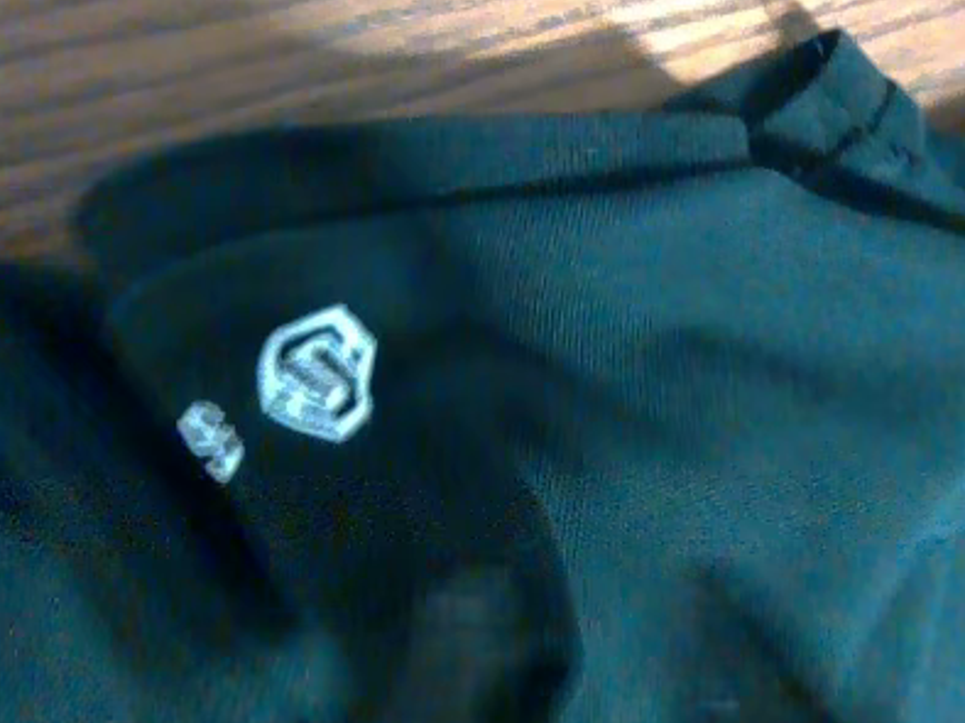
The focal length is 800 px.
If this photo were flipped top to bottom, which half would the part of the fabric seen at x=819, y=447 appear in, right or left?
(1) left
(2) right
2

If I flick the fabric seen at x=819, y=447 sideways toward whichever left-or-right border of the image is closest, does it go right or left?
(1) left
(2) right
2

